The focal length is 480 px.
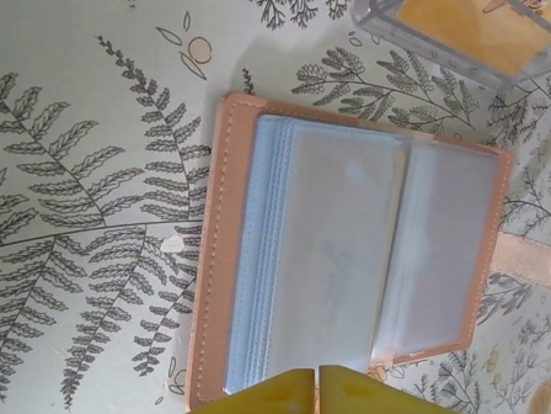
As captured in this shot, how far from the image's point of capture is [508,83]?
0.756 feet

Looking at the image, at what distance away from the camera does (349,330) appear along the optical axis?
7.19 inches

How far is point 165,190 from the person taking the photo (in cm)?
14.4

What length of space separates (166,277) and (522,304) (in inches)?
9.72

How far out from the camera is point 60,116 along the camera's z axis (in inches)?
4.90

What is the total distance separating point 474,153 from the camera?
0.212m

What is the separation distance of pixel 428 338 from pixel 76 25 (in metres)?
0.189

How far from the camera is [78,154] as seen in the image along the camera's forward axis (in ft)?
0.423

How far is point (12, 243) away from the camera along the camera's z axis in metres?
0.124

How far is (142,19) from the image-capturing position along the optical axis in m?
0.131

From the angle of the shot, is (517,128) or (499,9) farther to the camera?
(517,128)

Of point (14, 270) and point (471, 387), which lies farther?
point (471, 387)

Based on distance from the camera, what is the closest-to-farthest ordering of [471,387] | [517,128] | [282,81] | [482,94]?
[282,81] → [482,94] → [517,128] → [471,387]

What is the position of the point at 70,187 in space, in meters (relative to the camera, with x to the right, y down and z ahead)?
(-0.054, -0.005, 0.129)

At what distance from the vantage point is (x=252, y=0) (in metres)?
0.148

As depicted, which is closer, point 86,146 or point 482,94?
point 86,146

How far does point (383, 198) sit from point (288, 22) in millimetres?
71

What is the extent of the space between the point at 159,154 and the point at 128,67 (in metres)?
0.025

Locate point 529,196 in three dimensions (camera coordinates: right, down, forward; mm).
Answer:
(151, -6, 273)

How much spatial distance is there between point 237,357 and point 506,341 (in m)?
0.212

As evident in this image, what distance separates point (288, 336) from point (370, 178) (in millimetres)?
64

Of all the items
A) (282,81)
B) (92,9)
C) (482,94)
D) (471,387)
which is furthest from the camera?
(471,387)

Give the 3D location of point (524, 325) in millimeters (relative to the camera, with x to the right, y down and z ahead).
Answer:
(166, 79, 306)
